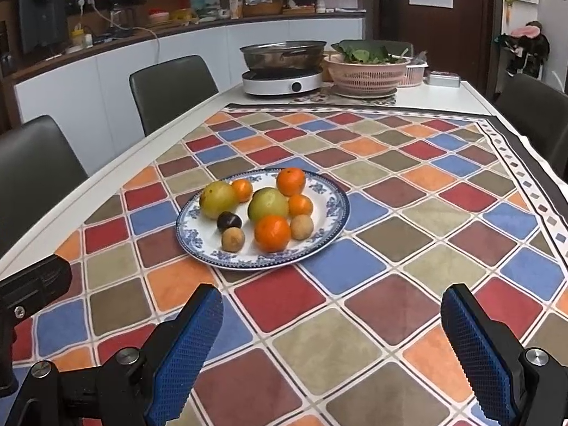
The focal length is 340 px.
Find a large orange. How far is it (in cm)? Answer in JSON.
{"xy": [271, 231], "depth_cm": 34.3}
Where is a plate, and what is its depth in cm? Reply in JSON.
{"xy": [198, 236], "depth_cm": 37.4}
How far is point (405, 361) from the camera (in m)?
0.243
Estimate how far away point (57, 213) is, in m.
0.428
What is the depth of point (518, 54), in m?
1.743
